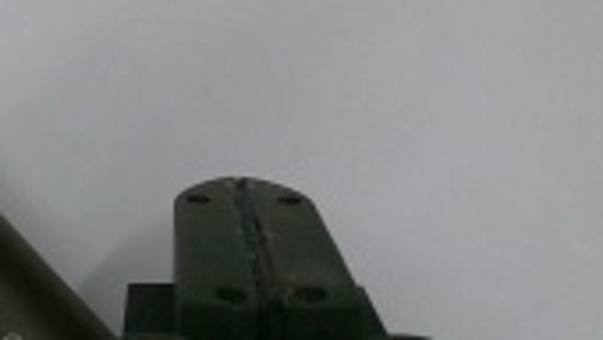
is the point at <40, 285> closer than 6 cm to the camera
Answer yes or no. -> No.
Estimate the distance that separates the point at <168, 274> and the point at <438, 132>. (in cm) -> Roughly 5.1 cm.
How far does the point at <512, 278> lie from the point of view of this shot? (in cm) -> Roughly 12.3 cm.
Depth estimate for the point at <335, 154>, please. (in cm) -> Roughly 12.7 cm.
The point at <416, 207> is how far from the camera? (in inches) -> Roughly 4.9 in.
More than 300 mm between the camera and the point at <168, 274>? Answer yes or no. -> No.
